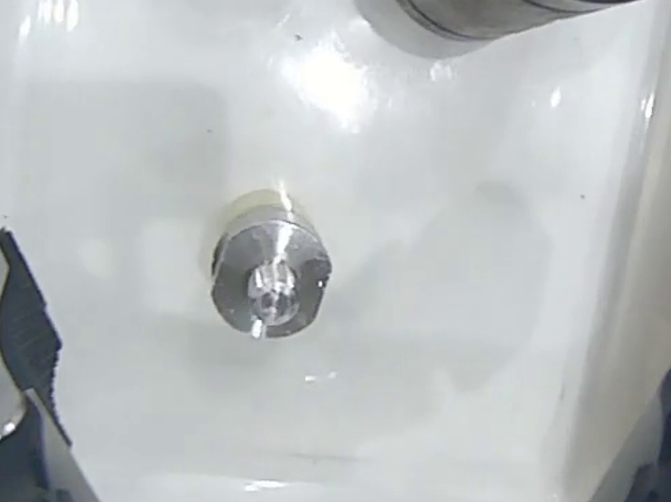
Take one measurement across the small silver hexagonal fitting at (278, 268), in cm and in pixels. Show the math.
True span ≈ 2.4 cm
Edge pixels: (214, 247), (326, 284)
Apparent span = sqrt((326 - 214)^2 + (284 - 247)^2) = 118 px
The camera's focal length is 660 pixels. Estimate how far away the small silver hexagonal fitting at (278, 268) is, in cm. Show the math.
Depth = focal length * true span / apparent span = 660 * 2.4 / 118 = 13.4 cm
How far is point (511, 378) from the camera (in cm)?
19.6
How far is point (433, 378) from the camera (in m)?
0.192
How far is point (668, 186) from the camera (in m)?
0.184
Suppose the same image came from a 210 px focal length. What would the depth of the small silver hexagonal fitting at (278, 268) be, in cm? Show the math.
Depth = focal length * true span / apparent span = 210 * 2.4 / 118 = 4.3 cm
